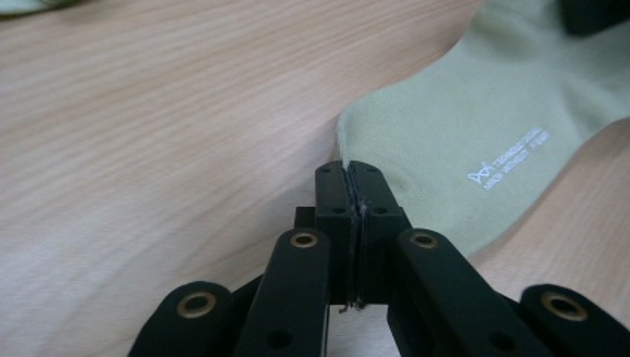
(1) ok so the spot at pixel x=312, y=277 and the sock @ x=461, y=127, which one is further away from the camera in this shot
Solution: the sock @ x=461, y=127
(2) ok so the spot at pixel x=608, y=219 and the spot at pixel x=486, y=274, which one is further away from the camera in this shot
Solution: the spot at pixel x=608, y=219
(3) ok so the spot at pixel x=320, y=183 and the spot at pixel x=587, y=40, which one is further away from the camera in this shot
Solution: the spot at pixel x=587, y=40
